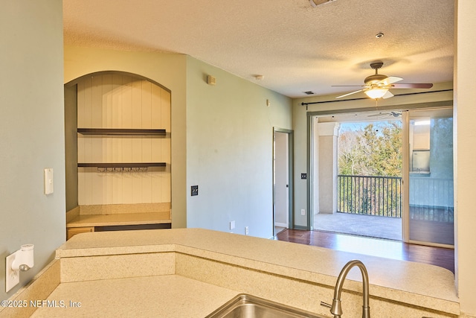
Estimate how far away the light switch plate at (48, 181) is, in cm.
134.2
